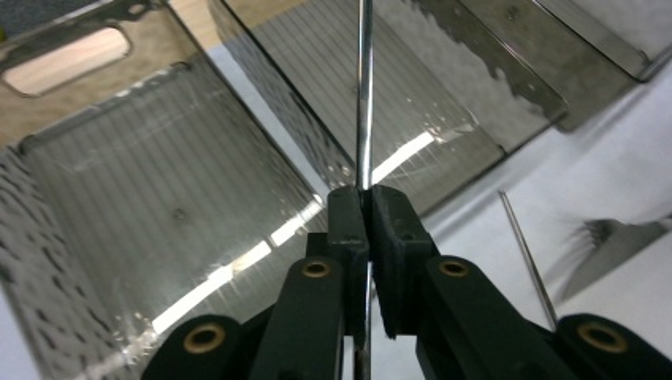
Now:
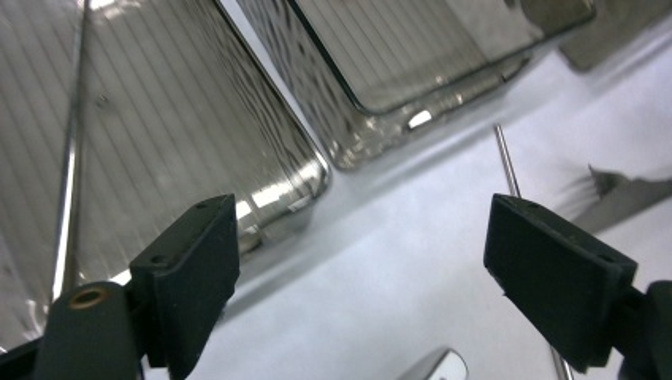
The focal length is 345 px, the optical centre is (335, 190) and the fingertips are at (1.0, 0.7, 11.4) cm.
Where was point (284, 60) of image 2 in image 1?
[320, 163]
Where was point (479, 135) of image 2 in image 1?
[487, 201]
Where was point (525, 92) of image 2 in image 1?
[522, 158]
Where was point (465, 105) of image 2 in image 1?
[475, 179]
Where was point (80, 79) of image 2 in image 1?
[157, 194]
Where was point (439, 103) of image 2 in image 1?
[455, 183]
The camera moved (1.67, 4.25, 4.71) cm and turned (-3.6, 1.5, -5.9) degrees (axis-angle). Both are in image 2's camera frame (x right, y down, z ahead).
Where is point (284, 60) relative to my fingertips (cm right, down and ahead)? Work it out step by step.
In image 1: (320, 163)
Lens distortion: small
Corrected for the turn = (320, 163) rotated by (3.6, -1.5, 5.9) degrees = (315, 139)
Disparity in y = 139 - 60 = 79 px
Pixels from centre = 139 - 190 = -51 px
Depth = (focal length * move down - pixels from centre * move ahead) / disparity = (345 * 4.25 - (-51) * 4.71) / 79 = (1466.25 - (-240.21)) / 79 = 1706.46 / 79 = 21.6 cm
Right of the camera = (x - centre x) * depth / focal length = (284 - 335) * 21.6 / 345 = -3.2 cm
Down from the camera = (y - centre y) * depth / focal length = (60 - 190) * 21.6 / 345 = -8.1 cm
Offset = (right, down, depth) - fingertips = (-3.2, -8.1, 21.6) - (1.0, 0.7, 11.4) = (-4.2, -8.8, 10.2) cm
Between the fingers? no
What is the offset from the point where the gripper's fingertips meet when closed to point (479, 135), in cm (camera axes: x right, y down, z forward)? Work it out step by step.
In image 1: (487, 201)
Lens distortion: small
Corrected for the turn = (487, 201) rotated by (3.6, -1.5, 5.9) degrees = (475, 194)
Disparity in y = 194 - 135 = 59 px
Pixels from centre = 194 - 190 = 4 px
Depth = (focal length * move down - pixels from centre * move ahead) / disparity = (345 * 4.25 - 4 * 4.71) / 59 = (1466.25 - 18.84) / 59 = 1447.41 / 59 = 24.5 cm
Right of the camera = (x - centre x) * depth / focal length = (479 - 335) * 24.5 / 345 = 10.2 cm
Down from the camera = (y - centre y) * depth / focal length = (135 - 190) * 24.5 / 345 = -3.9 cm
Offset = (right, down, depth) - fingertips = (10.2, -3.9, 24.5) - (1.0, 0.7, 11.4) = (9.2, -4.6, 13.1) cm
Between the fingers? no
